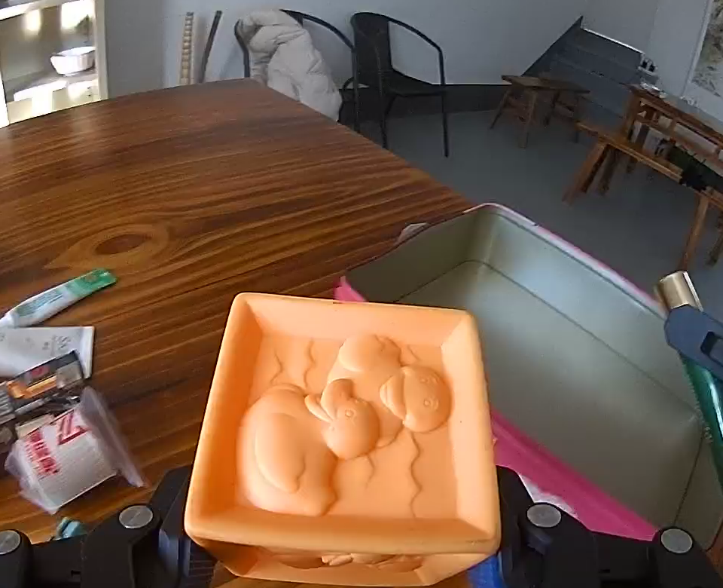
Is the point at (330, 507) nearer the camera than the wooden table at (183, 168) is? Return a boolean.
Answer:
true
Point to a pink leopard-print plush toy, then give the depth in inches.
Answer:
The camera can't see the pink leopard-print plush toy from here.
What's farther from the viewpoint: the point at (535, 147) or the green-white tube at (62, 296)?
Answer:
That's the point at (535, 147).
Where along the depth axis is the white tube at (17, 349), counting from the camera?
Answer:
Looks like 8.6 in.
Which one is closer up, the orange rubber block at (345, 424) or the point at (718, 123)?
Answer:
The orange rubber block at (345, 424) is nearer.
